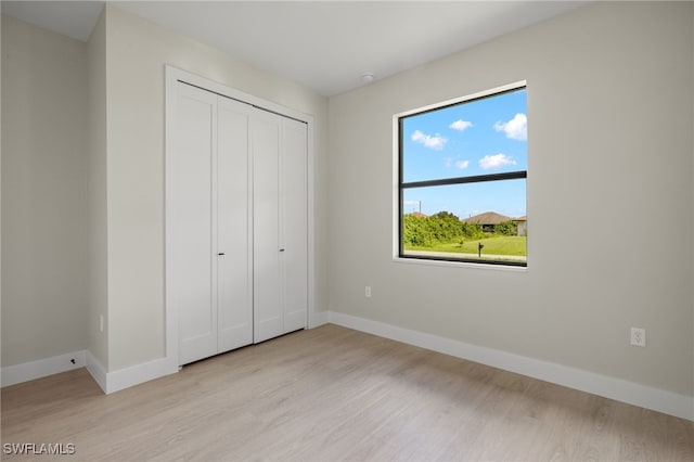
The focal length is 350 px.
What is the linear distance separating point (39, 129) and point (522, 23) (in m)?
3.75

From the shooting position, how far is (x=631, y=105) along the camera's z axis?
223 cm

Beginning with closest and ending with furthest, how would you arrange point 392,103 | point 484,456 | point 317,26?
1. point 484,456
2. point 317,26
3. point 392,103

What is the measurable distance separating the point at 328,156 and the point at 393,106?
0.99 meters

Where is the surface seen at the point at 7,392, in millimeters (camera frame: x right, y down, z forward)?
(-2340, 1109, 2391)

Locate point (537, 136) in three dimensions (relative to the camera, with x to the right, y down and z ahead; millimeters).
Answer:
(1434, -715, 2617)

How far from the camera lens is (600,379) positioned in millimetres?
2340

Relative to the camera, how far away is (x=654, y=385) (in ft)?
7.10

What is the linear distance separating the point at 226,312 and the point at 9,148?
200 centimetres

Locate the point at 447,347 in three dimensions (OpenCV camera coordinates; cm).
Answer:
(90, 104, 310)

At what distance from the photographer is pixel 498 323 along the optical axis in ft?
9.23

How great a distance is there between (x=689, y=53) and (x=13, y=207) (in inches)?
180

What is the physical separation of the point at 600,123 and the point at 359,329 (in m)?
2.80

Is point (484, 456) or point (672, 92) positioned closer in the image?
point (484, 456)

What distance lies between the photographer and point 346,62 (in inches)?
127

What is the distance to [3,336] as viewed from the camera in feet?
8.22

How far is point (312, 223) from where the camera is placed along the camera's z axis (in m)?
3.93

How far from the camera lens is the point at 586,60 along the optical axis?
240cm

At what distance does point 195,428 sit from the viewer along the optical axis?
1.96 m

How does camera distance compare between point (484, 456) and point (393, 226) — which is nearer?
point (484, 456)

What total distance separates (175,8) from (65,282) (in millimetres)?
2266

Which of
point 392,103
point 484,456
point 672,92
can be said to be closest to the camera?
point 484,456

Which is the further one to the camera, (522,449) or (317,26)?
(317,26)
